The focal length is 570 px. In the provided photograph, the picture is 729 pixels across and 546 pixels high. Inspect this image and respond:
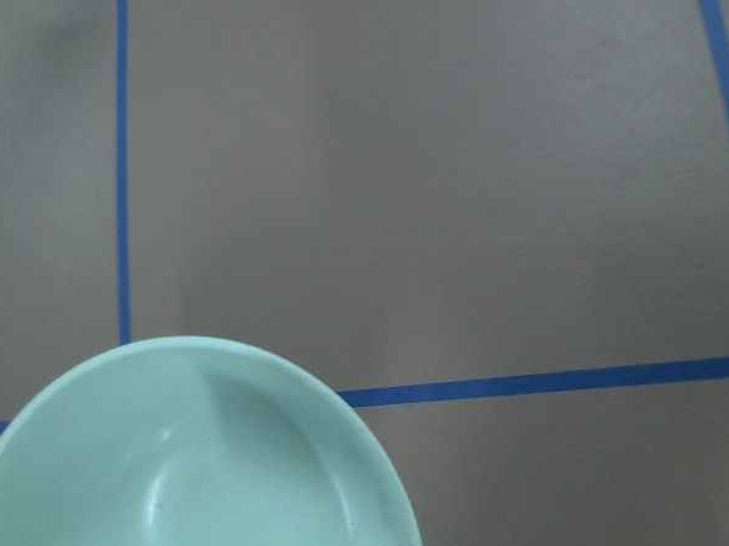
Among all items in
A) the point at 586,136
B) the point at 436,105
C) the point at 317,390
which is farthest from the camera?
the point at 436,105

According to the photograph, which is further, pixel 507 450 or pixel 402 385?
pixel 402 385

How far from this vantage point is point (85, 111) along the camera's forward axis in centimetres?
44.2

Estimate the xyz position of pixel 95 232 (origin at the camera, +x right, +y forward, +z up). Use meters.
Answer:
(-0.197, 0.419, 0.030)

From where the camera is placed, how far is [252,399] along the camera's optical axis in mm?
189

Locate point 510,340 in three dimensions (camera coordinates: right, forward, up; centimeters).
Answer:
(7.9, 30.9, -3.7)

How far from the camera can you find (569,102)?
0.320 metres

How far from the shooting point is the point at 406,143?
34.8 cm

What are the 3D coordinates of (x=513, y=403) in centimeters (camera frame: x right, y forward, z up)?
(8.0, 30.3, -7.0)

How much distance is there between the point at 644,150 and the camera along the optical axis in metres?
0.303

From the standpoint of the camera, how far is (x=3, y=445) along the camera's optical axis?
0.167 meters

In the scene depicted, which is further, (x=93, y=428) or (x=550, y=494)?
(x=550, y=494)

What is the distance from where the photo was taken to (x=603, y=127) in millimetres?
312

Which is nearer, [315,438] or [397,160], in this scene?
[315,438]

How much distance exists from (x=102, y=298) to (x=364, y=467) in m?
0.296

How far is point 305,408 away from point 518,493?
0.541ft

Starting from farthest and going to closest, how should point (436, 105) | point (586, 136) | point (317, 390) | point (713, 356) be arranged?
point (436, 105) → point (586, 136) → point (713, 356) → point (317, 390)

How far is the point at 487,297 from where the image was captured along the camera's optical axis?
0.317 metres

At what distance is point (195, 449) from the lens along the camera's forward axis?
0.653 ft

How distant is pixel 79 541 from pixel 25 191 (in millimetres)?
351

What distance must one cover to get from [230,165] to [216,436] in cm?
23.5

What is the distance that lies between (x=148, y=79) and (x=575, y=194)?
0.316 meters

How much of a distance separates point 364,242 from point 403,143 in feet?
0.215
